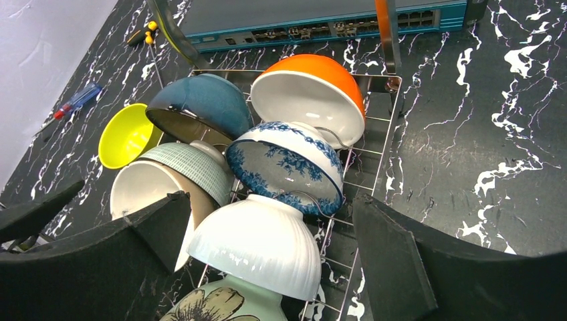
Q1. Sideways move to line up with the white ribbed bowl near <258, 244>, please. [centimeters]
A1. 1.1 centimeters to the left to line up with the white ribbed bowl near <258, 244>.

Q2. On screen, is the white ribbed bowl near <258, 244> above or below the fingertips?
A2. The white ribbed bowl near <258, 244> appears below the fingertips in the photo.

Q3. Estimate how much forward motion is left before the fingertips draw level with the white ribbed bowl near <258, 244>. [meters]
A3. 0.009 meters more.

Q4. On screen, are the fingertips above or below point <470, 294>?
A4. The fingertips appear above point <470, 294> in the camera image.

